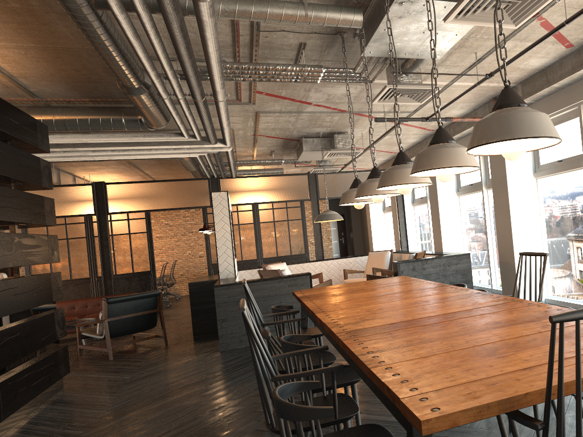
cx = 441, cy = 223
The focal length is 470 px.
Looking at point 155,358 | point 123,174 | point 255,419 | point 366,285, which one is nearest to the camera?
point 255,419

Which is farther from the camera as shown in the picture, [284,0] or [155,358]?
[155,358]

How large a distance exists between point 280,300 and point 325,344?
37.6 inches

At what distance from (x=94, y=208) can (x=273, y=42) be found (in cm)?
690

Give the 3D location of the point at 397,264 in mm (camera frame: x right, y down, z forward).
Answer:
(-628, 595, 6773)

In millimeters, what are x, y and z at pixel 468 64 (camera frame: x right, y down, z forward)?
(300, -1827, 5448)

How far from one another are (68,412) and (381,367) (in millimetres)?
3959

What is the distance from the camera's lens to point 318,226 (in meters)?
10.5

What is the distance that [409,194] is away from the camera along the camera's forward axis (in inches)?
478

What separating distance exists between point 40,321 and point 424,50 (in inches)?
170

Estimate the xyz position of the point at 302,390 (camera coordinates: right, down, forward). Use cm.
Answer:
(-56, 68, 192)

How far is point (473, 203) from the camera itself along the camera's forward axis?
29.8 ft

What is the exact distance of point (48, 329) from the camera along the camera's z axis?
14.9 feet

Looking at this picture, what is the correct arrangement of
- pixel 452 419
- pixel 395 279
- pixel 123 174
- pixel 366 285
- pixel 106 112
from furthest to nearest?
pixel 123 174 > pixel 106 112 > pixel 395 279 > pixel 366 285 > pixel 452 419

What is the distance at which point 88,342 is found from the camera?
7.49m

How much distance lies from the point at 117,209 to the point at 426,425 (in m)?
10.0

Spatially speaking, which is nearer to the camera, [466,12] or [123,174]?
[466,12]

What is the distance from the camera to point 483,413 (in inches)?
51.0

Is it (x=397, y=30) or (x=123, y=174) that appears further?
(x=123, y=174)

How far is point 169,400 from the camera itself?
13.5 ft

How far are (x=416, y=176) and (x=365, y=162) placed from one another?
393 inches

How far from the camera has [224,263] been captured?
698cm

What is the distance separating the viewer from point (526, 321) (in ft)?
7.46
